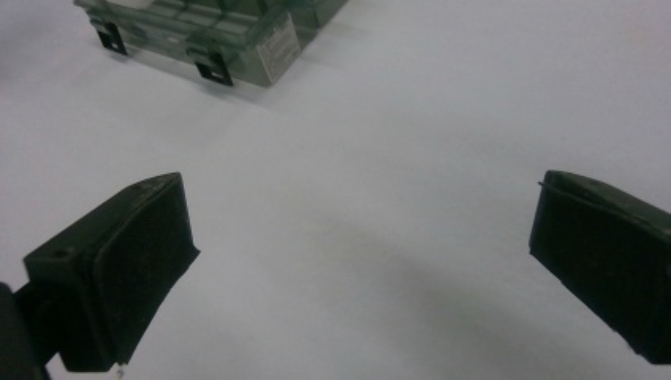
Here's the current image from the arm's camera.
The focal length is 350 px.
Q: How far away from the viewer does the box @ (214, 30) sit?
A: roughly 8.0 inches
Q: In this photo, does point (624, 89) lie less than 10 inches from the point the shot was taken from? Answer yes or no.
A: yes
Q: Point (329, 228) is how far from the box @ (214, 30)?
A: roughly 5.4 inches
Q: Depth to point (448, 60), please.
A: roughly 8.2 inches
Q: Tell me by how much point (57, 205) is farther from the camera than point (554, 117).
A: roughly 1.5 inches
